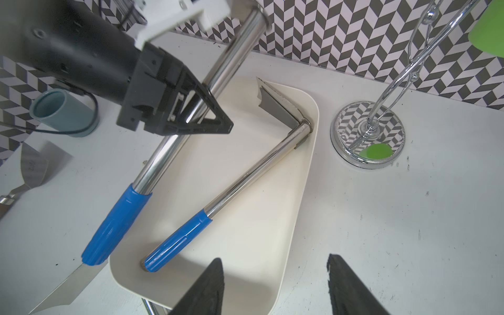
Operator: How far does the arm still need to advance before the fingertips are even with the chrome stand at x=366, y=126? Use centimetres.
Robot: 30.8
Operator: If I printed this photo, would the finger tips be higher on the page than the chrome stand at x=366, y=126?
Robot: no
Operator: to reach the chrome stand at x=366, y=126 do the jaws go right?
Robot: yes
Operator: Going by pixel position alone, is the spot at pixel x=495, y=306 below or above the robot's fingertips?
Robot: below
